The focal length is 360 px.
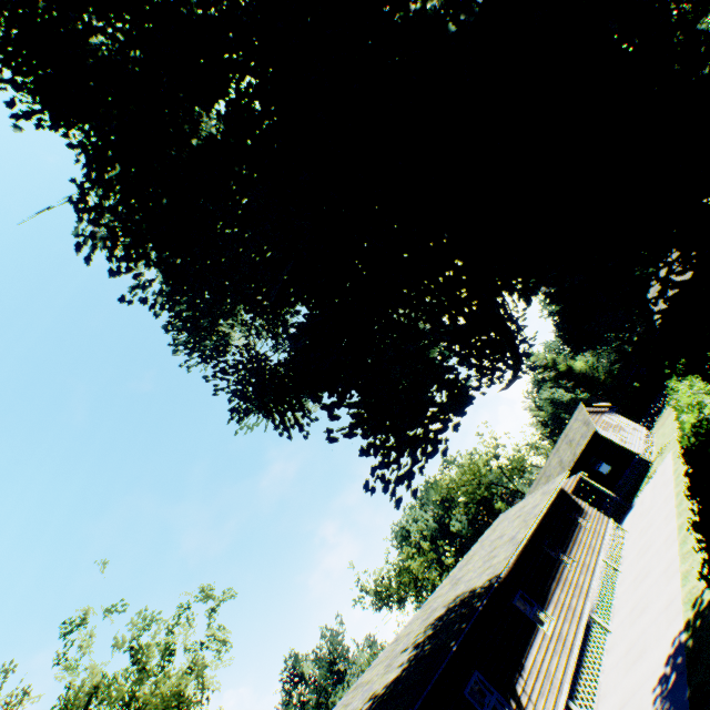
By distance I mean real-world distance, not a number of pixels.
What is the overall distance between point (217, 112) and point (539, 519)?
82.4 feet

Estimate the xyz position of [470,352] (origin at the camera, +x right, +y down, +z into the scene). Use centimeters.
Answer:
(455, -11, 1394)

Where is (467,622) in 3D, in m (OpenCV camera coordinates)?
(3.92, 9.32, 12.35)

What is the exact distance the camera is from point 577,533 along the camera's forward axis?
69.8 ft

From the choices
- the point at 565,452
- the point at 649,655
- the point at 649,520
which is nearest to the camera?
the point at 649,655

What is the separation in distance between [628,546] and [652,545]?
481 centimetres

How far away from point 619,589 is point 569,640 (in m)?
5.57

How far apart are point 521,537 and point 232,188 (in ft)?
65.1

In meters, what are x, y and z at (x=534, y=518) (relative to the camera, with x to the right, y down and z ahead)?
(9.78, 8.93, 19.38)

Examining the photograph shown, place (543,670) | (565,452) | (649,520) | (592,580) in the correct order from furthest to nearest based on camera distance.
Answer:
(565,452), (649,520), (592,580), (543,670)

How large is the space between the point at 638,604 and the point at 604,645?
7.66 ft

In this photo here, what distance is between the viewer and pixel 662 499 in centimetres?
1992

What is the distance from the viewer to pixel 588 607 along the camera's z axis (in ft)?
53.2

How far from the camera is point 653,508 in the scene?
20.5 m

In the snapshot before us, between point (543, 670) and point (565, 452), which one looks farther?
point (565, 452)

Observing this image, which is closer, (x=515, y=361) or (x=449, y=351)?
(x=515, y=361)

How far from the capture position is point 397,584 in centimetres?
5859

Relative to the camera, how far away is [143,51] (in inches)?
368

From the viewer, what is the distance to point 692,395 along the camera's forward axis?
577 inches

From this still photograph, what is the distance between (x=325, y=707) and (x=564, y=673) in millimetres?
82815

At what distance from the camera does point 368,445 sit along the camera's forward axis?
51.3 feet

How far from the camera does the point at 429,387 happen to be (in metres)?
12.4

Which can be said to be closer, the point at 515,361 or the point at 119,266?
the point at 515,361
